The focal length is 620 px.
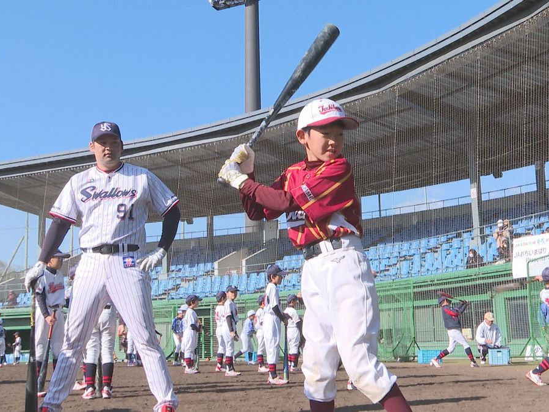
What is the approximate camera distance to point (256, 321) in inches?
792

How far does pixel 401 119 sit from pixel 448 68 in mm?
4436

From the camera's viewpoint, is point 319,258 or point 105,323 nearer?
point 319,258

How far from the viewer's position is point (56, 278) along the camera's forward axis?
31.0ft

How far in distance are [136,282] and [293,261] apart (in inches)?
984

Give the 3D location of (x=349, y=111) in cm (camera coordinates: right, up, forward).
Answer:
(292, 366, 2413)

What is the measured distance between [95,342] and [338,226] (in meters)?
5.72

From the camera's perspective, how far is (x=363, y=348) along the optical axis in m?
3.44

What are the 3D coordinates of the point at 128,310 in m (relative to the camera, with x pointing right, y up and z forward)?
(-1.06, -0.76, 4.59)

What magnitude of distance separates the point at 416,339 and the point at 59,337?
48.3 ft

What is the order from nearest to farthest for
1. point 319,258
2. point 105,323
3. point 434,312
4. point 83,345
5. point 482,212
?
1. point 319,258
2. point 83,345
3. point 105,323
4. point 434,312
5. point 482,212

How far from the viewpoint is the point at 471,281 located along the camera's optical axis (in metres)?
19.9

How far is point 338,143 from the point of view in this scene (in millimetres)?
3935

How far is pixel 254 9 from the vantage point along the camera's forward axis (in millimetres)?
38086

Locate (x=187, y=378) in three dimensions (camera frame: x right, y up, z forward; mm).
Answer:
(-1853, -3686, 13406)

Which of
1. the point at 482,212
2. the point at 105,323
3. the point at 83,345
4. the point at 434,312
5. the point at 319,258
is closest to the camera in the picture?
the point at 319,258

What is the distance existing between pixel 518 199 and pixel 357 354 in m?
23.0

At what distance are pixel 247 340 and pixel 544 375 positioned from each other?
11508 millimetres

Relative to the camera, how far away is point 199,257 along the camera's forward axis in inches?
1400

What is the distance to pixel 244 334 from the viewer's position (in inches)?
855

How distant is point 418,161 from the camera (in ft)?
91.9

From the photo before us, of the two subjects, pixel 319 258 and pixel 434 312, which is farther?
pixel 434 312

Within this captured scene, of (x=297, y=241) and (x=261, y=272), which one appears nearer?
(x=297, y=241)
